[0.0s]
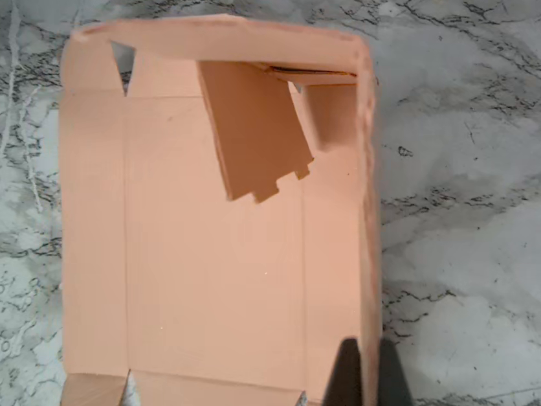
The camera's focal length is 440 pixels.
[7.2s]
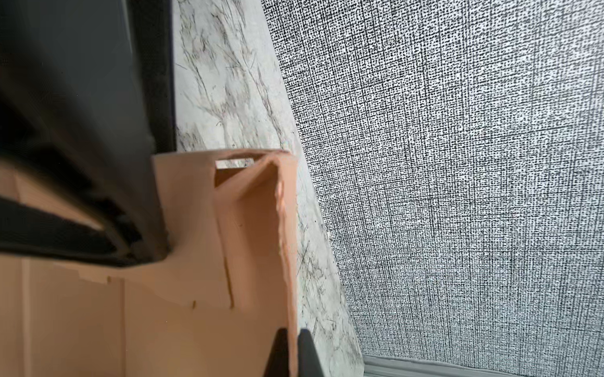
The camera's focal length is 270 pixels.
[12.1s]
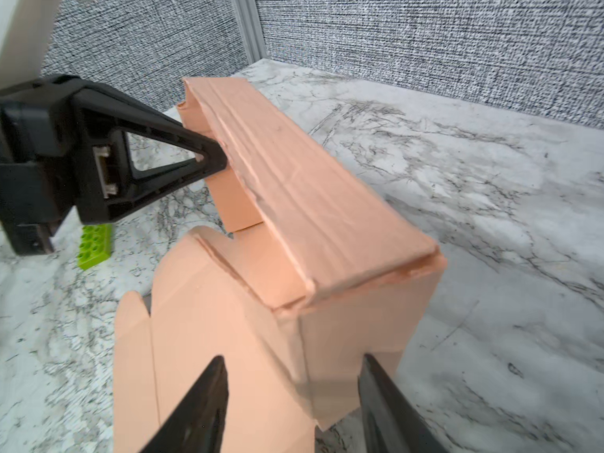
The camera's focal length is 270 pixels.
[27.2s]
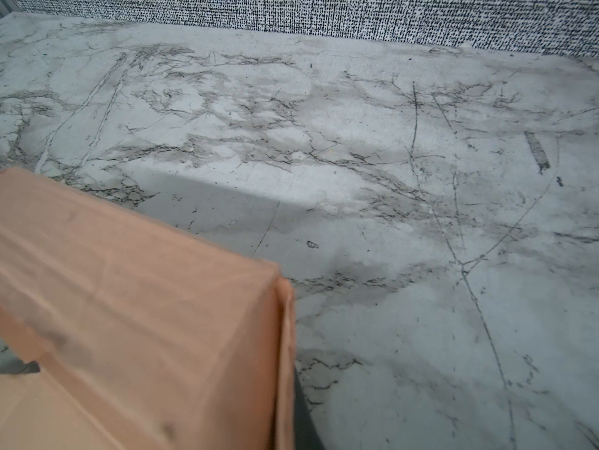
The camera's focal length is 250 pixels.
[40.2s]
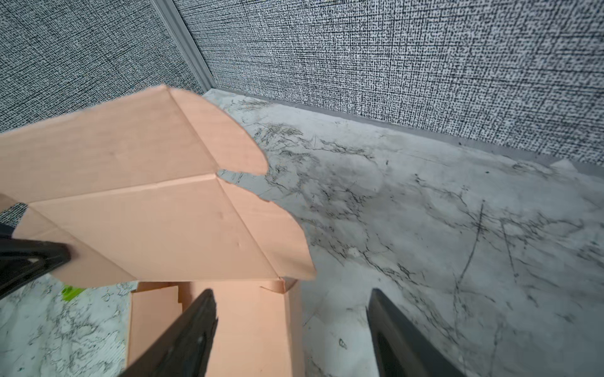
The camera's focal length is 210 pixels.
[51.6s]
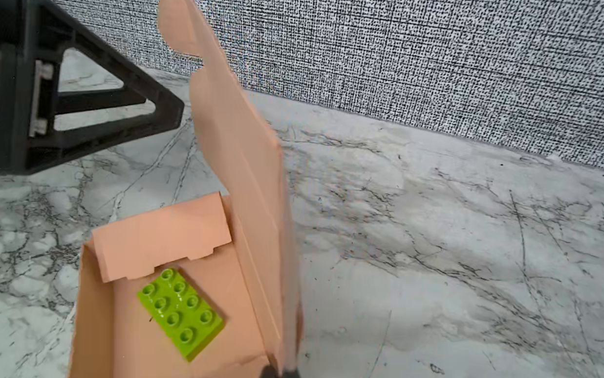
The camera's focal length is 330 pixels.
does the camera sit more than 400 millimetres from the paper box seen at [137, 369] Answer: nope
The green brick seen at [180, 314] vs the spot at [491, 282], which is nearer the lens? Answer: the green brick seen at [180, 314]
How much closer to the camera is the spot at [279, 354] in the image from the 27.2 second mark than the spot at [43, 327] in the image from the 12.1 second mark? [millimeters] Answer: 175 millimetres
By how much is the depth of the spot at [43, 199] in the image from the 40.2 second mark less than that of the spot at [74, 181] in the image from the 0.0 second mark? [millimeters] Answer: 142 millimetres
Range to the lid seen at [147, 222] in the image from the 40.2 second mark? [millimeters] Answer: 135 millimetres
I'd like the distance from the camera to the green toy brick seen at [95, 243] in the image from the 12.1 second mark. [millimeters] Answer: 312 millimetres
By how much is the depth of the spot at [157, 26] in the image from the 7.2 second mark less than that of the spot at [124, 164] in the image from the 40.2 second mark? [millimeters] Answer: 34 millimetres
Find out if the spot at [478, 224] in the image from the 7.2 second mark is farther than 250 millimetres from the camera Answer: yep
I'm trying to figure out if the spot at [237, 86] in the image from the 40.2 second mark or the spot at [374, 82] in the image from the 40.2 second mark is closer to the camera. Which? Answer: the spot at [374, 82] in the image from the 40.2 second mark
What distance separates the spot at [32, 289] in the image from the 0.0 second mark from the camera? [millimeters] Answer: 310 millimetres
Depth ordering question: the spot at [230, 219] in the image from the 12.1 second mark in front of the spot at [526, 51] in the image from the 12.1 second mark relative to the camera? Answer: yep
